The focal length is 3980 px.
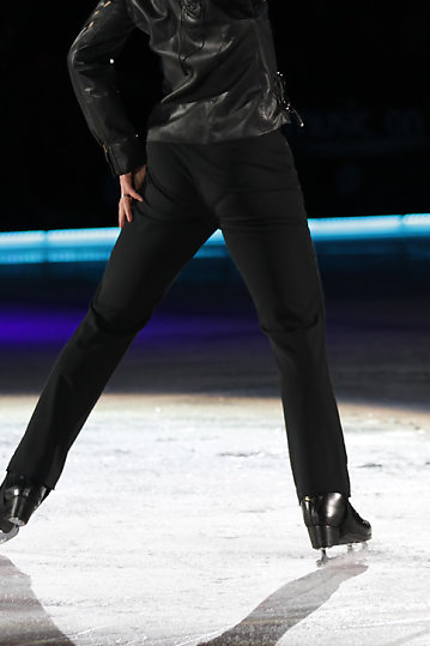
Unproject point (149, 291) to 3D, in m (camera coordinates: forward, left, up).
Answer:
(10.28, 0.17, 0.08)

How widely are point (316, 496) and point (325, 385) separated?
294 millimetres

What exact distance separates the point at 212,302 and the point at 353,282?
190 centimetres

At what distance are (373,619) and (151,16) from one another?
1.93m

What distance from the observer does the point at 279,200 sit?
1001cm

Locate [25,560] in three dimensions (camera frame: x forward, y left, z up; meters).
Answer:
(10.13, 0.48, -0.60)

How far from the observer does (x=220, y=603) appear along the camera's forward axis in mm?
9186

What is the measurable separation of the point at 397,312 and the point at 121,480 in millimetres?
8625

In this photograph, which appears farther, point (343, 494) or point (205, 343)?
point (205, 343)

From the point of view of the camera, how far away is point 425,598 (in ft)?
30.2

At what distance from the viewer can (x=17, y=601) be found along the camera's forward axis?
9268 millimetres

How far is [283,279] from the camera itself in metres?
9.98

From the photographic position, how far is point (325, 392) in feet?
33.0

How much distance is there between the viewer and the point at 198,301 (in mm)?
21864

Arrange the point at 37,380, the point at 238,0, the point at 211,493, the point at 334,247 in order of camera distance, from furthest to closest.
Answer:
the point at 334,247 → the point at 37,380 → the point at 211,493 → the point at 238,0

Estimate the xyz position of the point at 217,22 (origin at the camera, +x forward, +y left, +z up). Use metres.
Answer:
(9.84, -0.01, 0.74)

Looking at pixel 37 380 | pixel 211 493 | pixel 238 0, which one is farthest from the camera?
pixel 37 380

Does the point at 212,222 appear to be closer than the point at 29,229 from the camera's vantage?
Yes

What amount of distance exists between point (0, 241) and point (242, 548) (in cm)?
1887

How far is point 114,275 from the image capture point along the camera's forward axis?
33.8 feet

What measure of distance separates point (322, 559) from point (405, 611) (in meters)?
1.06

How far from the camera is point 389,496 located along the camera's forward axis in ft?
38.1
